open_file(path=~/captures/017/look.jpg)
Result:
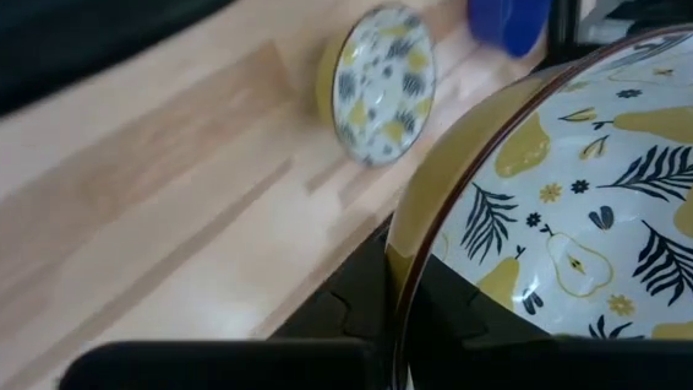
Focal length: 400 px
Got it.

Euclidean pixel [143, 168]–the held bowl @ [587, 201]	24.7 centimeters
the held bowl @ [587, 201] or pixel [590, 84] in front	pixel [590, 84]
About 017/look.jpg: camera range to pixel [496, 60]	51.5 centimeters
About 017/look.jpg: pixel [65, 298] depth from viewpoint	24.9 centimeters
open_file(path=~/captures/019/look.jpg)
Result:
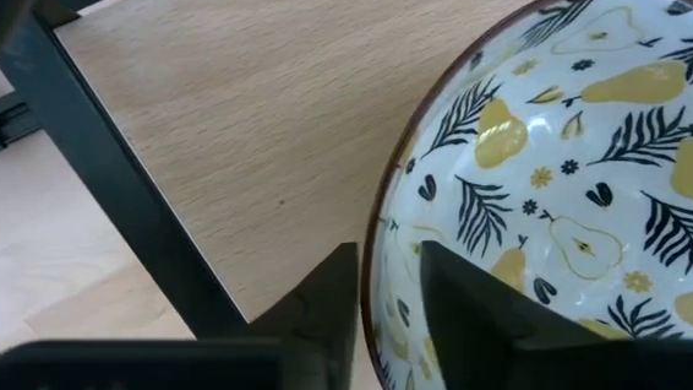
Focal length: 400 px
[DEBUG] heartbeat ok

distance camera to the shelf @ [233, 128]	12.4 centimeters
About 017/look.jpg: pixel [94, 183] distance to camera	24.0 centimeters
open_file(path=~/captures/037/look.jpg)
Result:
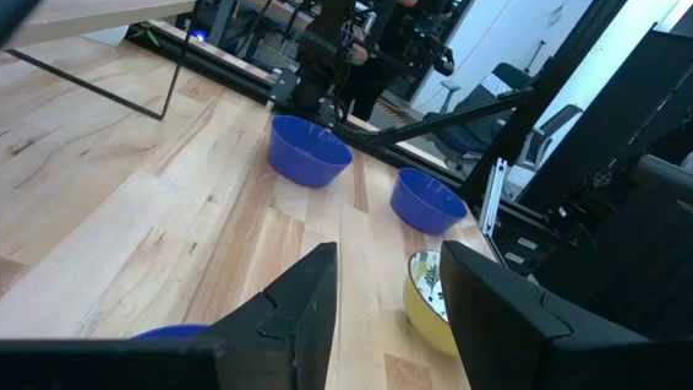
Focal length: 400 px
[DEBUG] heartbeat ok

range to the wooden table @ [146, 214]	34.6 centimeters
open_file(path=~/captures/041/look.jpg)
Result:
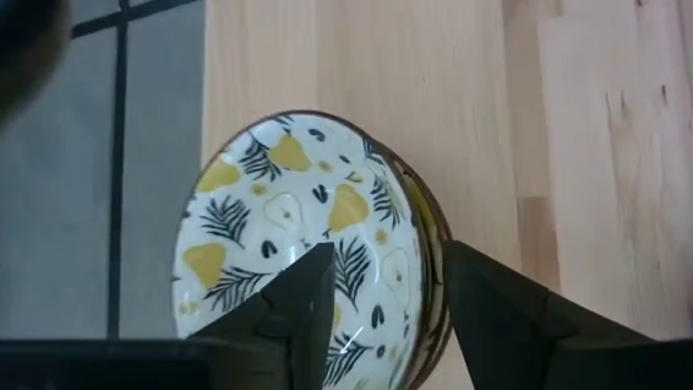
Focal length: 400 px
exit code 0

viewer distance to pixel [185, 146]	148.7 centimeters
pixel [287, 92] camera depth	25.3 centimeters
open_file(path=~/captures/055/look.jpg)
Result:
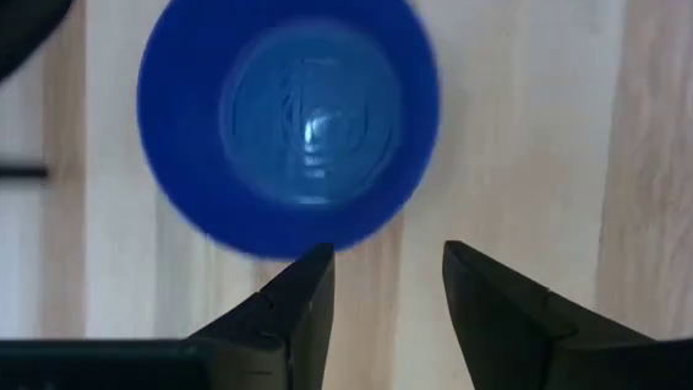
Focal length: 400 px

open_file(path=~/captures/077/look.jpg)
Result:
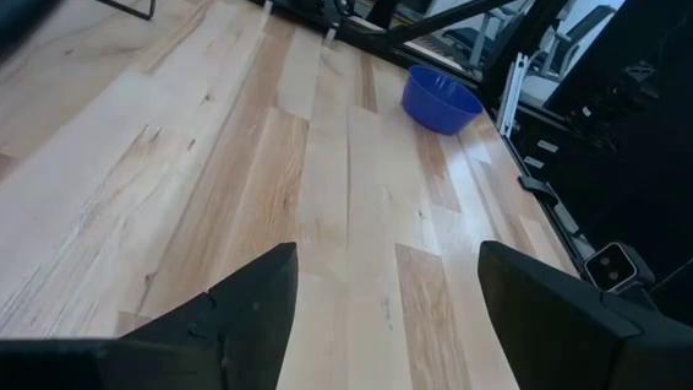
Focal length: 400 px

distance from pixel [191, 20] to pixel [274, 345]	51.3 centimeters
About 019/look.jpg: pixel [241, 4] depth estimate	11.6 centimeters
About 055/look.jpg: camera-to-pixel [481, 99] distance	18.1 centimeters
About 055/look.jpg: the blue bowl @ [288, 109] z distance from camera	19.7 centimeters
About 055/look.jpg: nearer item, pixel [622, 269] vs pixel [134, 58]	pixel [622, 269]
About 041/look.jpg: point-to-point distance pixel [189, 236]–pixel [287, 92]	11.2 centimeters
